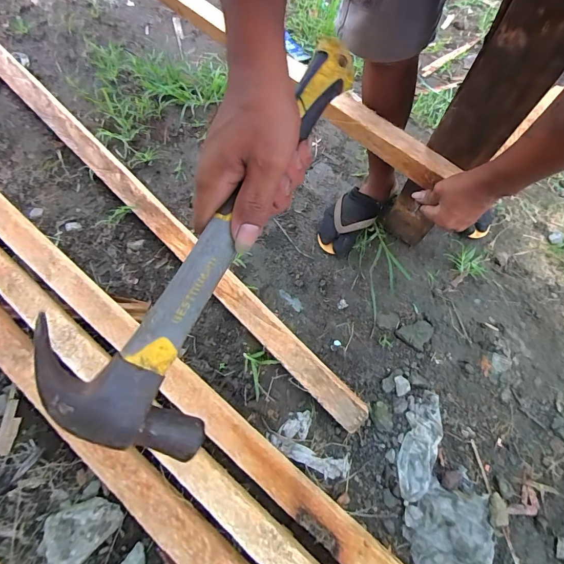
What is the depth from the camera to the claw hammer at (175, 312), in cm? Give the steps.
Opposite edges: (327, 36), (154, 451)
Real size across the line of sight: about 33.0 cm
Size in the image = sqrt((327 - 154)^2 + (451 - 36)^2) = 450 px
Focal length: about 350 px
Depth = focal length * real size / size in the image = 350 * 33.0 / 450 = 25.7 cm
